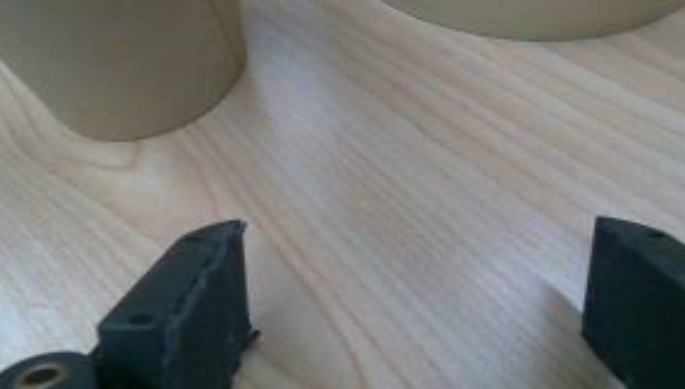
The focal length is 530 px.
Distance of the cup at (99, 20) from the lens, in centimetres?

Depth: 10.3 centimetres.

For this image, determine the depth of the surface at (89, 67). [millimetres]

Its depth is about 111 millimetres.

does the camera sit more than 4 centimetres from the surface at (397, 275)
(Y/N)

Y

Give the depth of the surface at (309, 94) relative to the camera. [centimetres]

That's 13.8 centimetres.

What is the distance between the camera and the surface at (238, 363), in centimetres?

Roughly 9.4 centimetres.

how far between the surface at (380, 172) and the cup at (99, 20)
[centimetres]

Best guess: 6.4 centimetres.

